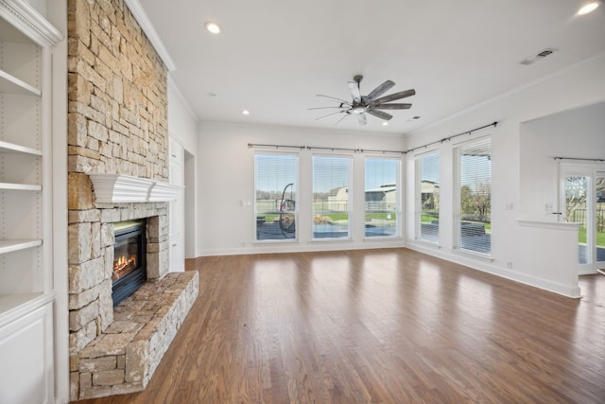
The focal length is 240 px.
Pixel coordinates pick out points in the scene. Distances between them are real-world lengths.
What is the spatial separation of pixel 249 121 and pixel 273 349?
15.8ft

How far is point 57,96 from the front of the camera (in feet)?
5.03

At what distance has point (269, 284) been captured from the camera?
3.76 metres

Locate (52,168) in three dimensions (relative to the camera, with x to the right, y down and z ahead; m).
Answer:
(-1.60, -0.21, 1.53)

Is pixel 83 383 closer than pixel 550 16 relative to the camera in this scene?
Yes

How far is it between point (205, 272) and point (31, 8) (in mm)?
3831

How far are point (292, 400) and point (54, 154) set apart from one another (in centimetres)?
222

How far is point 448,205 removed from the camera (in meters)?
5.35

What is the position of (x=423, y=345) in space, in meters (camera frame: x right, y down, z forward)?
(1.11, 1.31, 2.19)

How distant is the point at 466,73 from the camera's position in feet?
11.3

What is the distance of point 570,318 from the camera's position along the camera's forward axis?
2.71 meters

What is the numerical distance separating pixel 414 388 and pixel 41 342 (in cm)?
242

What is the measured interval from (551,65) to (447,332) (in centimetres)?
375

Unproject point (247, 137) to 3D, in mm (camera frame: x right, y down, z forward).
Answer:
(-1334, -1550, 5789)

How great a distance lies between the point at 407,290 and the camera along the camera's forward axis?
3521 mm

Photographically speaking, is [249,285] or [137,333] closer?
[137,333]

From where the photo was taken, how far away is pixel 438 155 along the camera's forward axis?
5719 millimetres

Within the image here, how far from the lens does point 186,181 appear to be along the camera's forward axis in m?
5.24

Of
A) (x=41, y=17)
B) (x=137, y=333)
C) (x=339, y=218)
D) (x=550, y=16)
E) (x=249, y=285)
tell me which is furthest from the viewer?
(x=339, y=218)

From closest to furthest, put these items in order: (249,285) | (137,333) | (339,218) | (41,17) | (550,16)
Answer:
1. (41,17)
2. (137,333)
3. (550,16)
4. (249,285)
5. (339,218)

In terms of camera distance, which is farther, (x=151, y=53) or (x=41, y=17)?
(x=151, y=53)

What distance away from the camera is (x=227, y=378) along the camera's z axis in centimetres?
178

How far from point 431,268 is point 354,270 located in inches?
60.6
